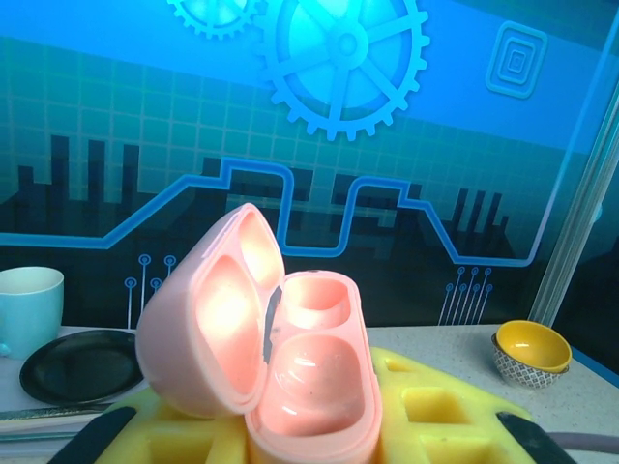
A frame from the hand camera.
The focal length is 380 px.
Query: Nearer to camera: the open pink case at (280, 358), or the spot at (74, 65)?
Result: The open pink case at (280, 358).
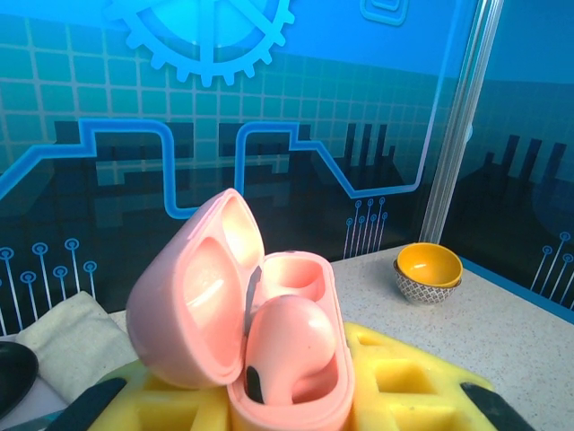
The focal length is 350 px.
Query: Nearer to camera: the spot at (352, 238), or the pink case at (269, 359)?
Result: The pink case at (269, 359).
